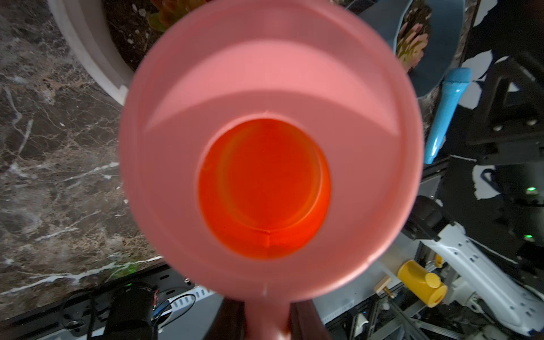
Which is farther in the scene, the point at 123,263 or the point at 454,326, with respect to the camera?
the point at 454,326

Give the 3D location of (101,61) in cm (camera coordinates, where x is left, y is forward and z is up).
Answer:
(11.0, 12.7, 6.5)

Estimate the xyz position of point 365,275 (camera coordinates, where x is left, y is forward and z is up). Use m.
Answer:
(-0.349, 0.679, -0.368)

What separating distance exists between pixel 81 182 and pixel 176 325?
0.332m

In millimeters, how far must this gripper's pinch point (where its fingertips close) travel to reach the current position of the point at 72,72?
301

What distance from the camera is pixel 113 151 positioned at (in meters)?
0.264

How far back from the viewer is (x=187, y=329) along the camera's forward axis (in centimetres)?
41.8

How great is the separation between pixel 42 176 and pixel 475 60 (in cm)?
93.3

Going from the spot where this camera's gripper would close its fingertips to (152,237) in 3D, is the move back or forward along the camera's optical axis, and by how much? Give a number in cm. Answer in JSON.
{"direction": "back", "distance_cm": 3.3}

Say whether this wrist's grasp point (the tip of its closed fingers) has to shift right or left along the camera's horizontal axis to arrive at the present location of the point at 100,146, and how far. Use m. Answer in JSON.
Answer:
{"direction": "left", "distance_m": 0.225}

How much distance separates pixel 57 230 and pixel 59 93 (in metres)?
0.181

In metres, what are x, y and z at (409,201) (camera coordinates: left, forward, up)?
(-0.048, 0.065, -0.012)

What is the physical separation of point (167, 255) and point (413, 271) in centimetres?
91.0

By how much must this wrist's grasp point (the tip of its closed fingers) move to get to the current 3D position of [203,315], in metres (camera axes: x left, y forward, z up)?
(0.142, 0.325, -0.260)

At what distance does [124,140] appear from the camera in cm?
6.4

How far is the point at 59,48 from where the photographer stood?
0.211 metres

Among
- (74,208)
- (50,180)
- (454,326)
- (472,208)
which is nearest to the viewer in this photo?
(50,180)

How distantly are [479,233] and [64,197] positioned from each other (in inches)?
40.06

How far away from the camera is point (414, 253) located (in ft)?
2.510

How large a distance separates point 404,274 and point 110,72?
963mm

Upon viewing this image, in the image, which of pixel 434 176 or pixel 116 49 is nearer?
pixel 116 49

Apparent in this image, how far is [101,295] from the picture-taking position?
1.050ft

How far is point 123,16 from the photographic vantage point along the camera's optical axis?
15.4 centimetres

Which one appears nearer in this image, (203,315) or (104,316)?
(104,316)

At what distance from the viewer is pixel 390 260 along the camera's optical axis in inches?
27.61

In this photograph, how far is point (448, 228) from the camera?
389mm

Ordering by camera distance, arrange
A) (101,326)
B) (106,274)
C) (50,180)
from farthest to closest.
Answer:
(106,274) → (50,180) → (101,326)
